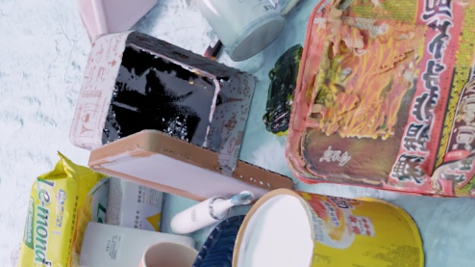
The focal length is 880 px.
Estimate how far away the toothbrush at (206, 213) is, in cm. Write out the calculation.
Opposite edges: (171, 230), (253, 194)
Real size parallel to the image plane ~ 9.4 cm
Apparent size = sqrt((253 - 171)**2 + (230 - 194)**2) = 90 px
Depth = focal length * real size / apparent size = 880 * 9.4 / 90 = 91.9 cm
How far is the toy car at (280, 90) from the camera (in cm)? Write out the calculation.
Opposite edges: (292, 46), (276, 135)
Real size parallel to the image plane ~ 9.2 cm
Apparent size = sqrt((292 - 276)**2 + (135 - 46)**2) = 90 px
Depth = focal length * real size / apparent size = 880 * 9.2 / 90 = 90.0 cm
